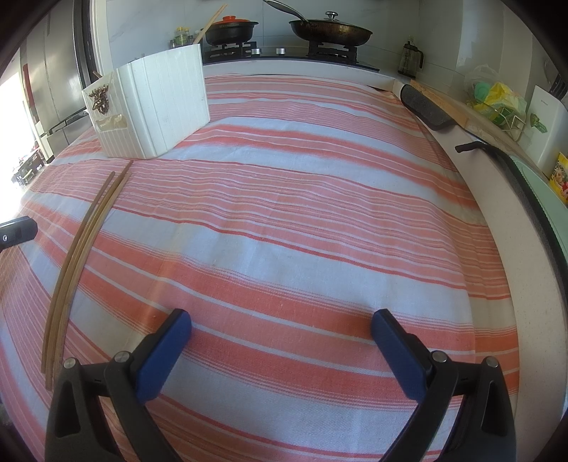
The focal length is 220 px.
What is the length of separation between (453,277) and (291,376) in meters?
0.13

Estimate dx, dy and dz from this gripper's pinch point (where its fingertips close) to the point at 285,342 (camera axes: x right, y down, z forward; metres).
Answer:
(0.002, 0.012, -0.027)

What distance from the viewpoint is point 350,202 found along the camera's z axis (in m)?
0.16

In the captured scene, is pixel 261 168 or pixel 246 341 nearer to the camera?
pixel 246 341

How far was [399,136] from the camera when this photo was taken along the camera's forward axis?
25.2 centimetres

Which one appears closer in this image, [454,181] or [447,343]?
[447,343]

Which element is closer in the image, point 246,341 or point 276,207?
point 246,341

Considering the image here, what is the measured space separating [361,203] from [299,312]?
0.324 feet

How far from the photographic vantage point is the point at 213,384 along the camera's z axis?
0.288ft

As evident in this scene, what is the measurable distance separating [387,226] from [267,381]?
0.13 m

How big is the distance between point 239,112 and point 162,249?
249mm

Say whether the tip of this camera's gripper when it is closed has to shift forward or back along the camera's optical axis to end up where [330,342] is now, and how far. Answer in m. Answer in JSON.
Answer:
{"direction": "back", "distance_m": 0.028}

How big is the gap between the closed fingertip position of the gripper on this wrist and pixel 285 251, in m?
0.03

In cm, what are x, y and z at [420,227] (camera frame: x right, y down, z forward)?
(11.1, -1.4, 14.6)

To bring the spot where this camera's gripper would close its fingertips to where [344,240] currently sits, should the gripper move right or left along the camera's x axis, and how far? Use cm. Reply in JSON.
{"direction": "right", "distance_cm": 4.1}

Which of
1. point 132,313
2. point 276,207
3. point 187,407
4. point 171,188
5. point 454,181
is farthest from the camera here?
point 454,181

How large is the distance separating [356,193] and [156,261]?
6.27 inches

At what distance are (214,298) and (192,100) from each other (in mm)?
249

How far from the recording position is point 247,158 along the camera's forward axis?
0.648 ft

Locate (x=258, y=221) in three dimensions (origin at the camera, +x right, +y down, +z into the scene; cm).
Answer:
(-1.5, -1.6, 14.8)

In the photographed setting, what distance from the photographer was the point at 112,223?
153mm

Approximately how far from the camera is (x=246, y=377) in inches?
3.58

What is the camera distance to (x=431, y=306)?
4.27 inches

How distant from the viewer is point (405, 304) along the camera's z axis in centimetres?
11.1

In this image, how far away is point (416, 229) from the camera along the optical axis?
0.14 metres

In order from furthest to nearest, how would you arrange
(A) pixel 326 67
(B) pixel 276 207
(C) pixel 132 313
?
(A) pixel 326 67, (B) pixel 276 207, (C) pixel 132 313

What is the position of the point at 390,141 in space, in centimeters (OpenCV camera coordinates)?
(14.4, -13.6, 23.5)
